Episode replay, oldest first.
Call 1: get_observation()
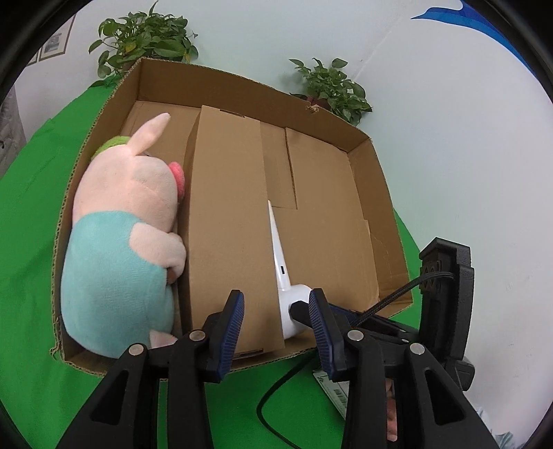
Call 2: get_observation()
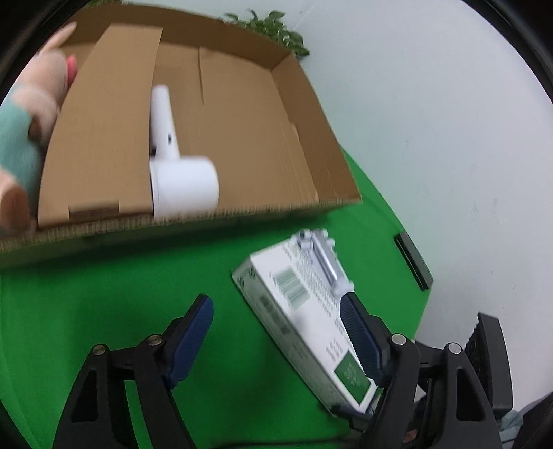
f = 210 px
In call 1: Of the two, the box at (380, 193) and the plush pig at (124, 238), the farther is the box.
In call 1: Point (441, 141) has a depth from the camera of 57.4 centimetres.
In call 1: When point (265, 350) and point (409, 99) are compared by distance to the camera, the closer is point (265, 350).
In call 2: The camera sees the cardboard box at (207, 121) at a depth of 22.4 centimetres.
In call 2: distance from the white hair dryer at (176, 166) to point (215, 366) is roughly 15.5 centimetres
